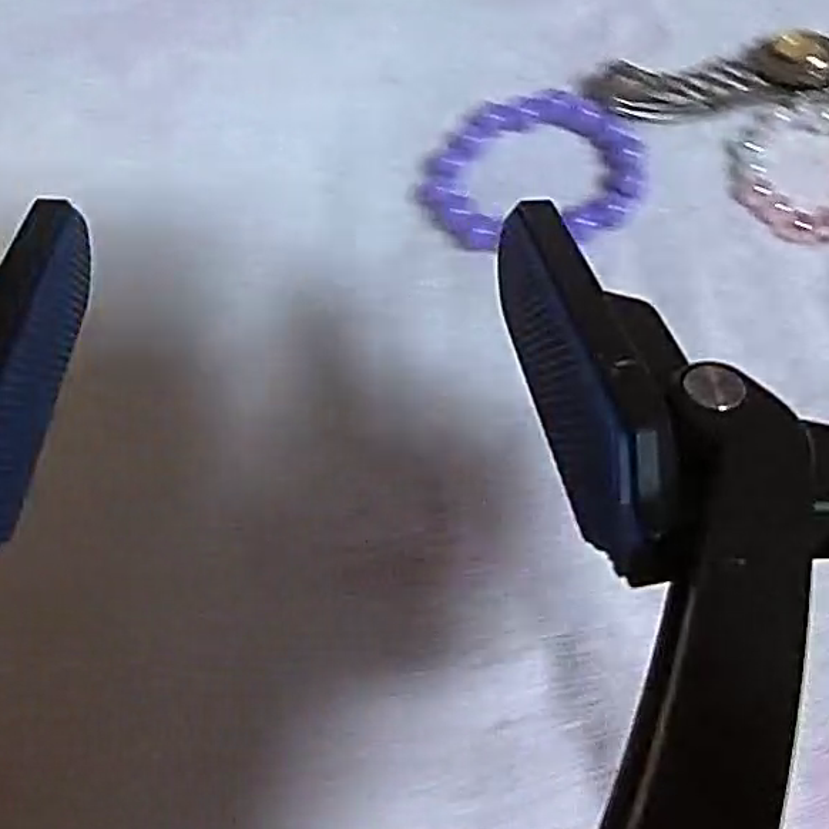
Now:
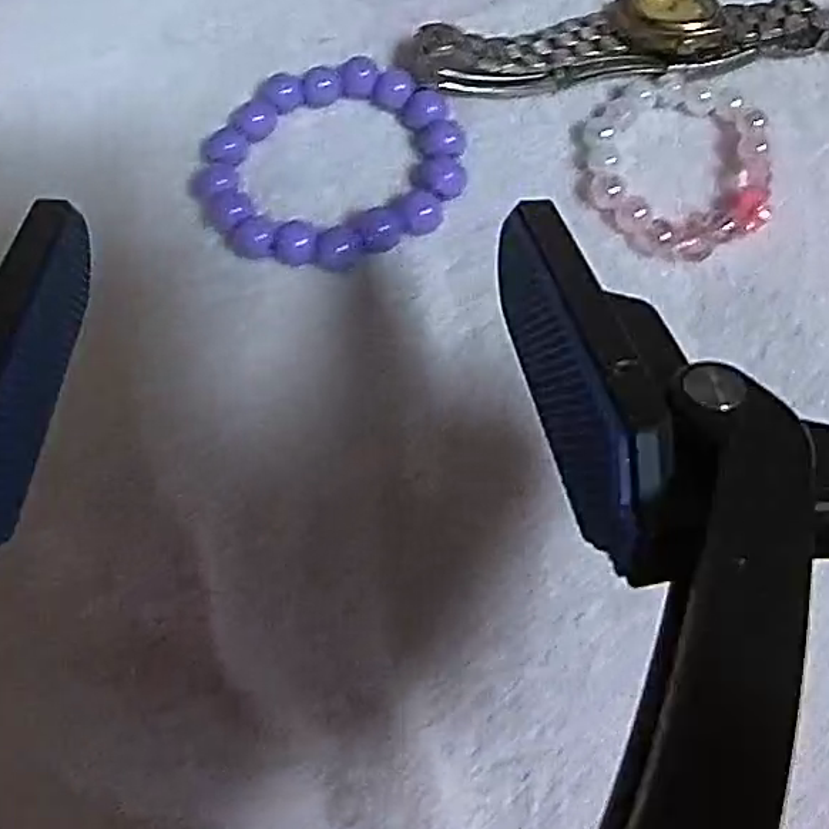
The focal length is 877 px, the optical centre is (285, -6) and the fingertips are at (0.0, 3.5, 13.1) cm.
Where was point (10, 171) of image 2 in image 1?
[261, 187]
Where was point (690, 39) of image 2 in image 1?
[815, 73]
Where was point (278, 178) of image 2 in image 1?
[493, 187]
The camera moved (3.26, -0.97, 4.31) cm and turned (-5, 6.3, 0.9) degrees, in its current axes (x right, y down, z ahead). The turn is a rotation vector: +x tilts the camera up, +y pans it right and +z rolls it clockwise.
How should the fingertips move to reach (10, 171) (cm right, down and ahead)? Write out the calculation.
Same point in image 1: (261, 187)
Lens distortion: too large to triangulate
Depth ≈ 20.0 cm
Right of the camera ≈ -6.6 cm
Down from the camera ≈ 4.3 cm
From the fingertips = (right, down, depth) - fingertips = (-6.6, 4.3, 20.0) - (0.0, 3.5, 13.1) = (-6.6, 0.8, 6.9) cm
If I closed now, would that point be between the fingertips? no
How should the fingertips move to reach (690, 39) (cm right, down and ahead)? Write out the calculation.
Same point in image 1: (815, 73)
Lens distortion: too large to triangulate
Depth ≈ 19.3 cm
Right of the camera ≈ 9.6 cm
Down from the camera ≈ 1.1 cm
From the fingertips = (right, down, depth) - fingertips = (9.6, 1.1, 19.3) - (0.0, 3.5, 13.1) = (9.6, -2.4, 6.2) cm
If I closed now, would that point be between the fingertips? no
